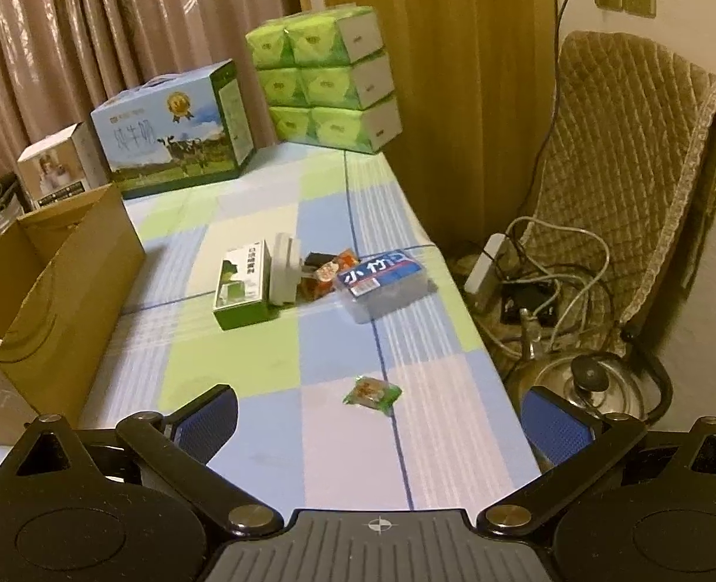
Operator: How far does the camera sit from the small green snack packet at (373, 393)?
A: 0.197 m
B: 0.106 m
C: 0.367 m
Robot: C
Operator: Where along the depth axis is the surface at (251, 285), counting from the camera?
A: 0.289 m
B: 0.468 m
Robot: B
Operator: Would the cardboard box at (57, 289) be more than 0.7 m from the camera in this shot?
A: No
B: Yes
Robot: A
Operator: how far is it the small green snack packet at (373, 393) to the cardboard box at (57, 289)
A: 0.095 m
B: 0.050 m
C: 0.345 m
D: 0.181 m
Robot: C
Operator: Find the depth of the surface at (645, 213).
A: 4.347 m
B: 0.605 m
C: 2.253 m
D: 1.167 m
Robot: B
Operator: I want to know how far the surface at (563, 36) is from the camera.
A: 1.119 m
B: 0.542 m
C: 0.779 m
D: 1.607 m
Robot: C
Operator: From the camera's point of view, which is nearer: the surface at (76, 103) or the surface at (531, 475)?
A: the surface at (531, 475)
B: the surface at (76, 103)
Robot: A
